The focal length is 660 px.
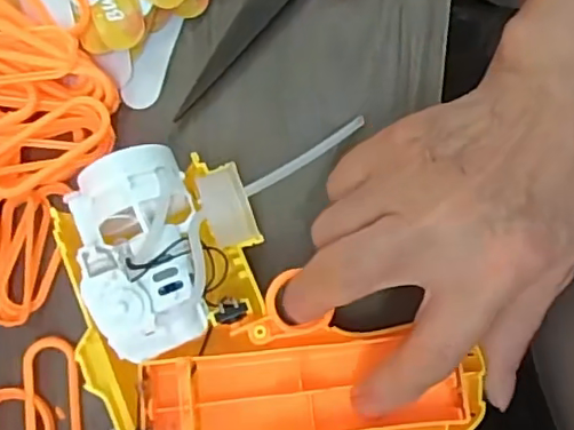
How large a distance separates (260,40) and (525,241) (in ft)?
0.451

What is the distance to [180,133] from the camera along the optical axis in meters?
0.274

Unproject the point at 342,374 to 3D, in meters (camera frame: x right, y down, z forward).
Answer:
(0.020, 0.058, 0.235)

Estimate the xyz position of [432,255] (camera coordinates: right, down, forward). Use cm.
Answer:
(4.6, 1.3, 20.4)

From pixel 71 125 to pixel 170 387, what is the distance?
115mm

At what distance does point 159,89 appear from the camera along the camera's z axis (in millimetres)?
281

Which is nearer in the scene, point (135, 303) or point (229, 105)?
point (135, 303)

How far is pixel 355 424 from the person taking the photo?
0.230 metres

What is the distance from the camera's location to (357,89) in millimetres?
268

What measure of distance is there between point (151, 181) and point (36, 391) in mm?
103

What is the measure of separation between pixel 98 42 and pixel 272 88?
2.83 inches

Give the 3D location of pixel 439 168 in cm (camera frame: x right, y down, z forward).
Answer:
(4.9, -1.5, 20.8)

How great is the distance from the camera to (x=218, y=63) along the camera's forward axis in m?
0.273

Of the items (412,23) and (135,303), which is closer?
(135,303)

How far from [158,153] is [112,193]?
0.073 ft

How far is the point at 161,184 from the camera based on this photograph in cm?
23.0

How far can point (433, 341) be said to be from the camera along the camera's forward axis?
20.8 cm

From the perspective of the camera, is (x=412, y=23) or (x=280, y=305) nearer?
(x=280, y=305)

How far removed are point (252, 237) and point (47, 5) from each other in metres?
0.132

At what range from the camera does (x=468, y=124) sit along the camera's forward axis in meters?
0.221

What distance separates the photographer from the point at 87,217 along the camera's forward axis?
0.766 feet
